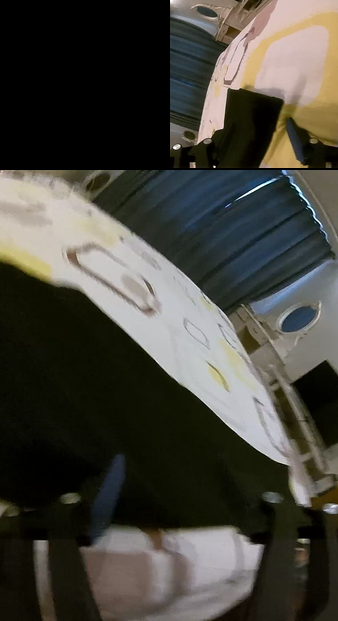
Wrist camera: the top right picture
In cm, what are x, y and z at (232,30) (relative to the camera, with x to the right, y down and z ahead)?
(-47.2, -114.5, 209.5)

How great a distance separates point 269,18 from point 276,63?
17.4cm

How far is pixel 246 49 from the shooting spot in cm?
31.7

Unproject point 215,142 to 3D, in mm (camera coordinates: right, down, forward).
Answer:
(-32, 46, 74)

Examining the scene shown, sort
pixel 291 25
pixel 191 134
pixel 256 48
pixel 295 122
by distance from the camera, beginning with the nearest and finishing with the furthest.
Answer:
pixel 295 122, pixel 291 25, pixel 256 48, pixel 191 134

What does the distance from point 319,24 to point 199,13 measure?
3.146 meters

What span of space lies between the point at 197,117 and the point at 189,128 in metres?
0.446

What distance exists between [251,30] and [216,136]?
14.68 inches

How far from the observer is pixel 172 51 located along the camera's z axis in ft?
7.831

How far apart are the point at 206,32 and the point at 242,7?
1.809 meters

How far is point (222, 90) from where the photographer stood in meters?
0.423

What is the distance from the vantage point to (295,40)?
0.131 metres

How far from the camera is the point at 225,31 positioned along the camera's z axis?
217.8 cm

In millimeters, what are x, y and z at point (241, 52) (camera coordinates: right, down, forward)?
(-44, -108, 362)

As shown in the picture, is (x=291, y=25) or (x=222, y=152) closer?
(x=222, y=152)

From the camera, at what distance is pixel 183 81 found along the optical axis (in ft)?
8.525

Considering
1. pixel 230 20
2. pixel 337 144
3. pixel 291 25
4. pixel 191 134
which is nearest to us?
pixel 337 144

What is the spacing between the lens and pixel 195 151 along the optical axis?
0.060 metres

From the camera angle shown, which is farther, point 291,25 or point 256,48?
point 256,48

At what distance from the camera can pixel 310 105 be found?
0.085 meters

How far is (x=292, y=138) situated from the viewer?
0.078m

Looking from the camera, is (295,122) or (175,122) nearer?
(295,122)

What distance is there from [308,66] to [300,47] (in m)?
0.032
